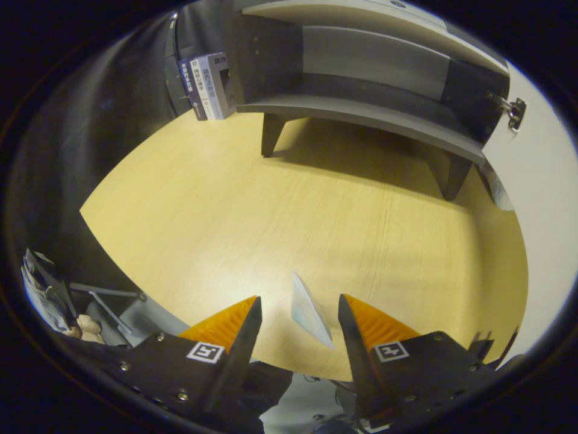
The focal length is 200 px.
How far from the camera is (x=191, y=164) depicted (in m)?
0.34

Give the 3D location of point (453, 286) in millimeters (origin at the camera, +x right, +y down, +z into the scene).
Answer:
(196, 93, 160)

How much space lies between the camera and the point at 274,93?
24.3 centimetres

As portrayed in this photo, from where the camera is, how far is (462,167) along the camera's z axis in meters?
0.19

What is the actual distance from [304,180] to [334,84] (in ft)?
0.75

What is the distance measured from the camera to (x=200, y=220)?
0.845ft

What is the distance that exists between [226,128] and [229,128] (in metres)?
0.01

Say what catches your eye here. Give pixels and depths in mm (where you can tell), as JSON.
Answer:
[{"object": "counter", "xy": [251, 199], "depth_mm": 268}, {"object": "shiny metal hinge", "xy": [514, 111]}, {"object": "cabinet", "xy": [372, 114], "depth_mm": 185}]

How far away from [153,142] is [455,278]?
75.9cm

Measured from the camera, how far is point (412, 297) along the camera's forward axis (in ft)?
0.54

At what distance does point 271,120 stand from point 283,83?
0.10 metres

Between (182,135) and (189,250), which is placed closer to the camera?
(189,250)

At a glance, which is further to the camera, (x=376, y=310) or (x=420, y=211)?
(x=420, y=211)

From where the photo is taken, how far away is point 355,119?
185 millimetres

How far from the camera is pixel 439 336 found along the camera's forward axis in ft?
0.18

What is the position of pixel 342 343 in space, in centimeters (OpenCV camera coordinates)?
(4.9, 14.2, 14.9)

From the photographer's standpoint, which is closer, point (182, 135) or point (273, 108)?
point (273, 108)

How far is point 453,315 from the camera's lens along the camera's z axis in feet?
0.46
